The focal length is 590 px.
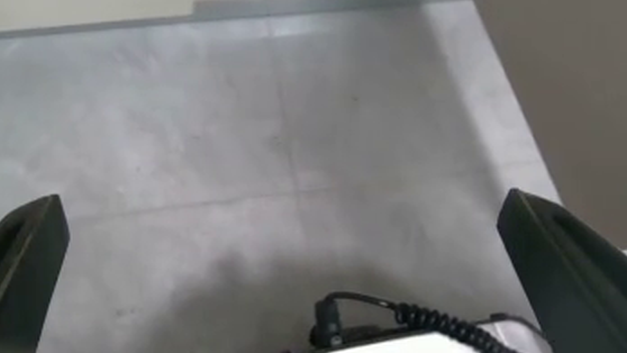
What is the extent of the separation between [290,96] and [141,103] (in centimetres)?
21.7

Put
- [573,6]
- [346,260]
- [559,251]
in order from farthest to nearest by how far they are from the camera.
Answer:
[346,260] > [573,6] > [559,251]

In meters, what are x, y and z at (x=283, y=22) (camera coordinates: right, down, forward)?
(-0.048, -0.230, 0.909)

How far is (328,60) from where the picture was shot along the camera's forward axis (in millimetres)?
910

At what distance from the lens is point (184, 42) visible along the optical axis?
0.858 m

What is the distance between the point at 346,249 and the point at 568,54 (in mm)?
361

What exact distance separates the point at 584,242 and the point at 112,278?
691 mm

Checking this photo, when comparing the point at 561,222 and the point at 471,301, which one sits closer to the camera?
the point at 561,222

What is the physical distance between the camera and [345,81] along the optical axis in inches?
35.73

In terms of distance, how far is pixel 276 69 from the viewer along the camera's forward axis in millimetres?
886

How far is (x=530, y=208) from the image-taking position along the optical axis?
0.175 meters

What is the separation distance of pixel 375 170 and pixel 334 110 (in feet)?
0.351

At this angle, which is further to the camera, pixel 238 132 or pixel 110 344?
pixel 238 132

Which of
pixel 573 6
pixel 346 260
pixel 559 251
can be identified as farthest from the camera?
pixel 346 260

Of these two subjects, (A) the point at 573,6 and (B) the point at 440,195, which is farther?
(B) the point at 440,195

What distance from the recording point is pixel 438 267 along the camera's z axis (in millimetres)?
865

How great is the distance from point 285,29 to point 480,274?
46.2 cm

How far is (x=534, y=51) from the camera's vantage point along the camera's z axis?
0.778 meters

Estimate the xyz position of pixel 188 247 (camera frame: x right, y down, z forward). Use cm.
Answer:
(-17.2, 9.6, 78.4)

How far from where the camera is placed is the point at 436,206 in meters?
0.890

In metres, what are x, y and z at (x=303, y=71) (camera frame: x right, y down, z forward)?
(-0.018, -0.155, 0.896)

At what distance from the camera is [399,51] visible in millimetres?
944

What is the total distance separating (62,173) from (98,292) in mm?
170
